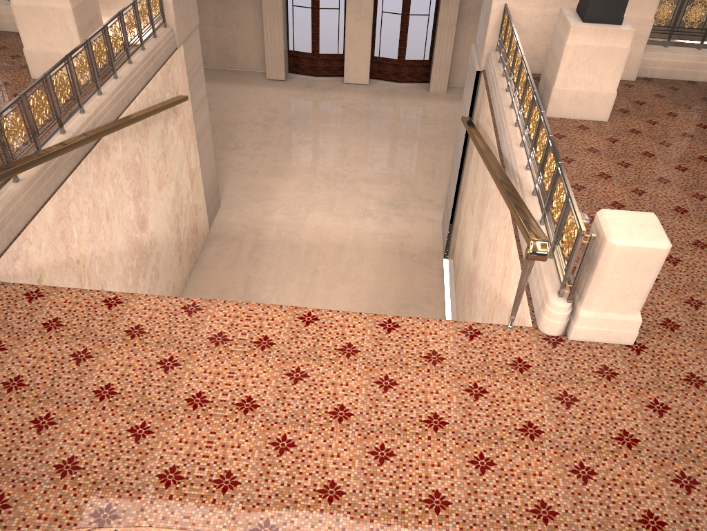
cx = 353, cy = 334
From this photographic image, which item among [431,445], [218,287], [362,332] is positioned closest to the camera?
[431,445]

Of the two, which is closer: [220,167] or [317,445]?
[317,445]

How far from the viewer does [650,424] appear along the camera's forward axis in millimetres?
3692

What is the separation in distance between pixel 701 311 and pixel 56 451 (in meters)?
4.44

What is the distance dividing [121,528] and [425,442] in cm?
169

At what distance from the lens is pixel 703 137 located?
665 centimetres

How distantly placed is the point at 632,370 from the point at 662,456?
69 centimetres

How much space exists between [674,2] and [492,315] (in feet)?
39.8

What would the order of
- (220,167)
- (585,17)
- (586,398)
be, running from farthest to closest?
(220,167), (585,17), (586,398)

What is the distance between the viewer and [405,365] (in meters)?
3.97

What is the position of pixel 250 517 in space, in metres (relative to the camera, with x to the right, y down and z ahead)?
(-0.53, 0.94, 3.13)

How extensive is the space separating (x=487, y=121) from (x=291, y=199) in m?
4.77

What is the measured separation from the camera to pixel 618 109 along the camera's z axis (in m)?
7.11

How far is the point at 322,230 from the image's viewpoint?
10327 millimetres

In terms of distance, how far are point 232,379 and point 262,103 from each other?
1165cm

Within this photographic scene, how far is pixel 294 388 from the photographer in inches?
149

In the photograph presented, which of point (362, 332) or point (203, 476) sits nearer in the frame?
point (203, 476)

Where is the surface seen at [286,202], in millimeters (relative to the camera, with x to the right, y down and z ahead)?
(-1208, -2374, 10914)

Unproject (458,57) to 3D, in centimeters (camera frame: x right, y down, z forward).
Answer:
(255, -673, 1473)

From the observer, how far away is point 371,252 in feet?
32.5

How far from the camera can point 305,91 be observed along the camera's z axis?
47.7 feet

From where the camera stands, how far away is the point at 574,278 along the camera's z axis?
4280 millimetres
